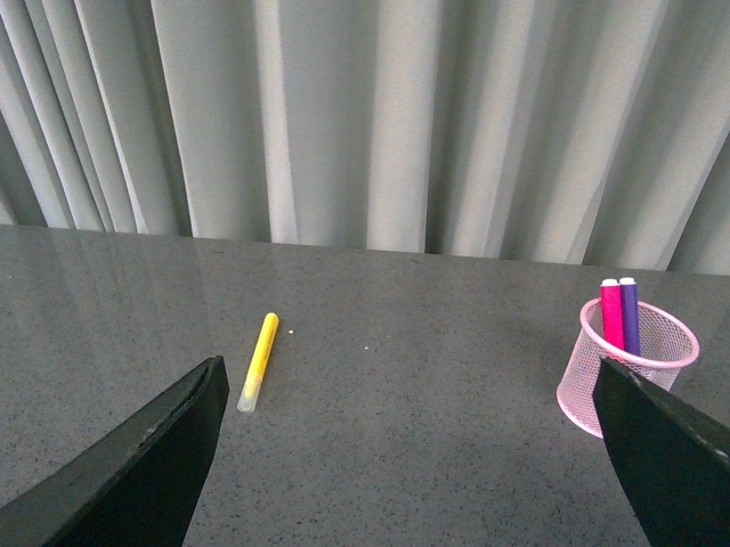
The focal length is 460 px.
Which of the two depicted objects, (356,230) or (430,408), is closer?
(430,408)

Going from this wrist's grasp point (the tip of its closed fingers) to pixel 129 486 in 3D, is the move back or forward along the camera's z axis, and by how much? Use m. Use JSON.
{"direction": "back", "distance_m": 0.036}

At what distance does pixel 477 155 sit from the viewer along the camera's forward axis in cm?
59.3

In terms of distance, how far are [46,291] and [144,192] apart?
188 millimetres

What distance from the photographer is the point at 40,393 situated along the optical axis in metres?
0.42

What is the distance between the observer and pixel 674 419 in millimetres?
77

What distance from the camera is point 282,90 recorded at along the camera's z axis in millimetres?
562

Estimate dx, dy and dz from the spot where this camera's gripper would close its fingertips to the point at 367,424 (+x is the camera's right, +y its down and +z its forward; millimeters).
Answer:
(-6, 106, 300)

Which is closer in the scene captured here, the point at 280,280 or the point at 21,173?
the point at 280,280

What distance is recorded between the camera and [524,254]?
0.70 meters

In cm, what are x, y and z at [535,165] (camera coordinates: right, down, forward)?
(23.6, -15.9, 62.9)

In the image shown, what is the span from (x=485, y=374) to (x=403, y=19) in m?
0.40

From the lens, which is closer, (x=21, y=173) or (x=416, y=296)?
(x=416, y=296)

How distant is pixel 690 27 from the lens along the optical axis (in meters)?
0.52

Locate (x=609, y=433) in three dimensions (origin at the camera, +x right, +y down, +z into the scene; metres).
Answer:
(0.051, 0.032, 0.094)

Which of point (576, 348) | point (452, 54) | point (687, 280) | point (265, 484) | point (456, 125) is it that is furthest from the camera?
point (687, 280)

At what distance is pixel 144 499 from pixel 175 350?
1.449 feet

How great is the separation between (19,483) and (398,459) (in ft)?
0.95

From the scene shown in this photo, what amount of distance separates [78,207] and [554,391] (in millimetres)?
692

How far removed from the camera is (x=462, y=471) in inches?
14.35

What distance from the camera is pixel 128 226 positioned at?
2.280 feet

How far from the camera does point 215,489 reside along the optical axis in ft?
1.12

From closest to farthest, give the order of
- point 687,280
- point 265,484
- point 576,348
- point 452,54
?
1. point 265,484
2. point 576,348
3. point 452,54
4. point 687,280

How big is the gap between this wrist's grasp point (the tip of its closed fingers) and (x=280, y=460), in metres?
0.30

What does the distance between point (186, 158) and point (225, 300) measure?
0.21 meters

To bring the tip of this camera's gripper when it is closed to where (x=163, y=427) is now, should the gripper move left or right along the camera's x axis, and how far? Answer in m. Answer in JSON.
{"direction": "left", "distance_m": 0.042}

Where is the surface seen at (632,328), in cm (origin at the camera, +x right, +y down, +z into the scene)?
(21.8, 3.9, 36.9)
